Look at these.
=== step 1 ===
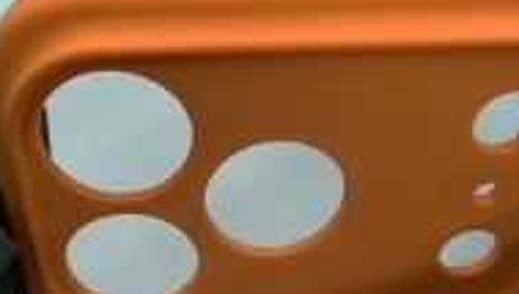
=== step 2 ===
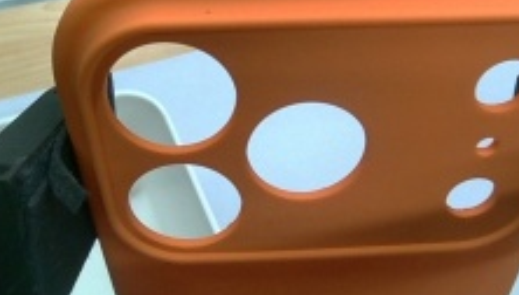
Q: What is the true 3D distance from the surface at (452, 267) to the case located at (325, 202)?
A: Looks like 1.1 inches.
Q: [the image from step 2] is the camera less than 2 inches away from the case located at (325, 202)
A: no
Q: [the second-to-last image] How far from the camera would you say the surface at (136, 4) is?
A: Roughly 2.5 inches from the viewpoint.
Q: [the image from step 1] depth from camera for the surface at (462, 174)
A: Depth: 3.1 inches.
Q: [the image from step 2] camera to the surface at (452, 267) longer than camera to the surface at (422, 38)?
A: yes
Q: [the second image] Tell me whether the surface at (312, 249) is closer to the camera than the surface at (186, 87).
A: yes
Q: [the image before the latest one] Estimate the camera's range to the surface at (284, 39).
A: The depth is 2.6 inches.
